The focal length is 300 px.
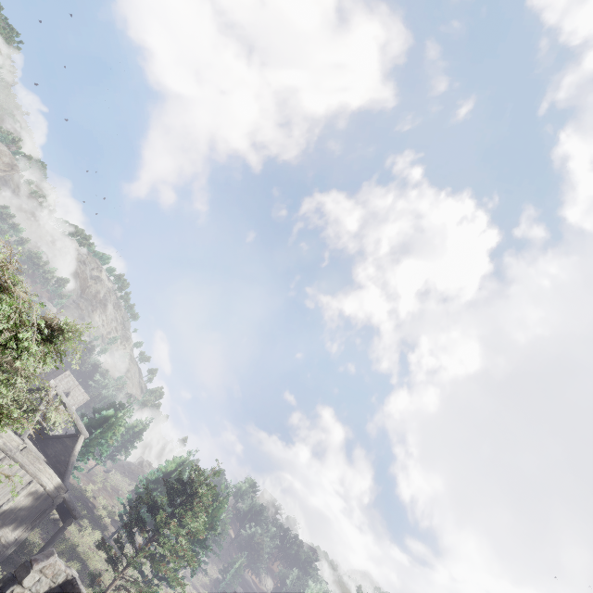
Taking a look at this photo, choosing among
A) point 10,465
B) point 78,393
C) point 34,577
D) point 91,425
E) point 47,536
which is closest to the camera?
point 10,465

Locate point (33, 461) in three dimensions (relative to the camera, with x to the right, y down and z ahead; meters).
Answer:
(-16.02, 10.08, 18.08)

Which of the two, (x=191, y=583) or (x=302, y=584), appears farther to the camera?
(x=302, y=584)

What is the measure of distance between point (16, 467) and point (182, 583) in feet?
40.3

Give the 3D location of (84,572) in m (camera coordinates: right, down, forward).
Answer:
(-17.07, 22.23, 23.91)

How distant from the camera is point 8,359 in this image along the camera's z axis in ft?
33.5

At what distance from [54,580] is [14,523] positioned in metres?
12.2

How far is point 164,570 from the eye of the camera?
62.0 ft

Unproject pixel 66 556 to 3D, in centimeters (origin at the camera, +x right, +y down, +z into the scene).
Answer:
(-1835, 2071, 2362)

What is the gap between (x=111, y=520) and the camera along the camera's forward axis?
135 feet

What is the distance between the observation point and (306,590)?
55.2 m

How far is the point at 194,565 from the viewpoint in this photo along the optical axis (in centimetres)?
1958

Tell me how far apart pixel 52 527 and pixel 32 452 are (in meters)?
14.6

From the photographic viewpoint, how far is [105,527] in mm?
35906

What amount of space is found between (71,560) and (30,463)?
43.1 ft

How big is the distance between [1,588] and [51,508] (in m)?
12.8

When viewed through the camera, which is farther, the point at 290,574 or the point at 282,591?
the point at 290,574

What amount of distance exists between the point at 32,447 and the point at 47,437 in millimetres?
5383

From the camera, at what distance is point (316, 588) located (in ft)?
189

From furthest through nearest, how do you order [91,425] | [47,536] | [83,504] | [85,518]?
[83,504] → [85,518] → [91,425] → [47,536]

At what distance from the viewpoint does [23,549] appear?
20.0 meters

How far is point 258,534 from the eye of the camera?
77812 millimetres

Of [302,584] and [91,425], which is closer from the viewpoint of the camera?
[91,425]
